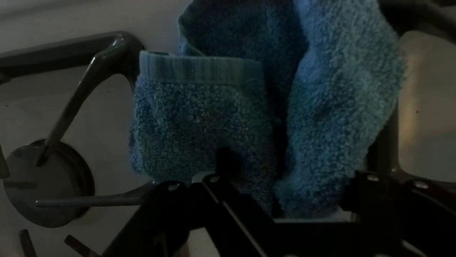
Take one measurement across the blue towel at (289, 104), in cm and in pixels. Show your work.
True size ≈ 13.1 cm
Endpoints: (135, 89), (390, 114)
Apparent size = √((390 - 135)² + (114 - 89)²) = 256 px
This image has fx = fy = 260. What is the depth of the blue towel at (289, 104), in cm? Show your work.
Depth = focal length · true size / apparent size = 260 · 13.1 / 256 = 13.3 cm
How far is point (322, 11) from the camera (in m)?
0.126
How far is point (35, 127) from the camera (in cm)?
23.3
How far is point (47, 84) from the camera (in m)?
0.217
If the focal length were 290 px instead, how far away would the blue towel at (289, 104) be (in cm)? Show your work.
Depth = focal length · true size / apparent size = 290 · 13.1 / 256 = 14.8 cm
